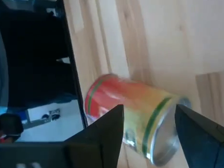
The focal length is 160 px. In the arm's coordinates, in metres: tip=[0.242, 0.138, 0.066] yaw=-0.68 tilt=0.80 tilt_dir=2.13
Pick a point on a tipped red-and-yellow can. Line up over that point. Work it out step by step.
Tipped red-and-yellow can: at (133, 123)
Spot straight below the gripper: (169, 105)
Error right in the image ≈ -0.025 m
Error up in the image ≈ -0.018 m
Image right, in the arm's axes = (cos(yaw), sin(yaw)) = (cos(-0.68), sin(-0.68)) = (0.778, -0.629)
Image up, in the arm's axes = (-sin(yaw), cos(yaw)) = (0.629, 0.778)
Move = error right × image right + error up × image up = -0.025 × (0.778, -0.629) + (-0.018) × (0.629, 0.778) = (-0.031, 0.002) m
Goal = tip + move = (0.242, 0.138) + (-0.031, 0.002) = (0.211, 0.140) m
Distance to move = √((-0.031)² + 0.002²) = 0.031 m
Lined up before moving (within 0.02 m)? 0.031 ≥ 0.02, so no
